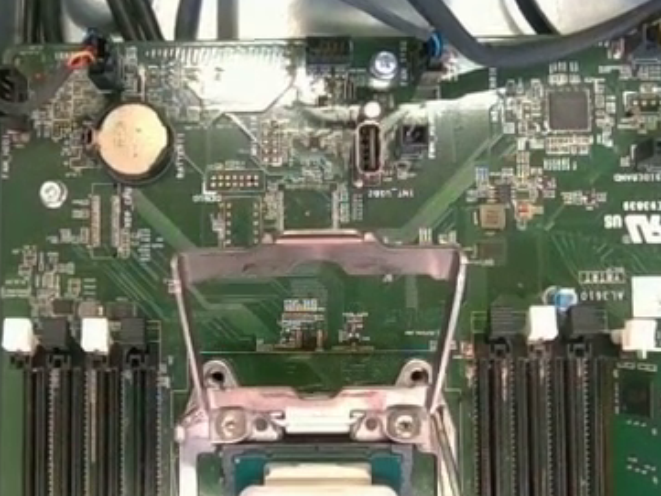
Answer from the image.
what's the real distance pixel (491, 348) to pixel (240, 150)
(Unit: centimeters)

8.9 cm

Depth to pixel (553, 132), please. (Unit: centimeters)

21.0 cm

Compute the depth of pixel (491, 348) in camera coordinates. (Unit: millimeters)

201 mm

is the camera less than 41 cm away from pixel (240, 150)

yes

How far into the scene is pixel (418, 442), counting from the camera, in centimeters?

19.4 cm

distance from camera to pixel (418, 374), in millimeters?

201 mm

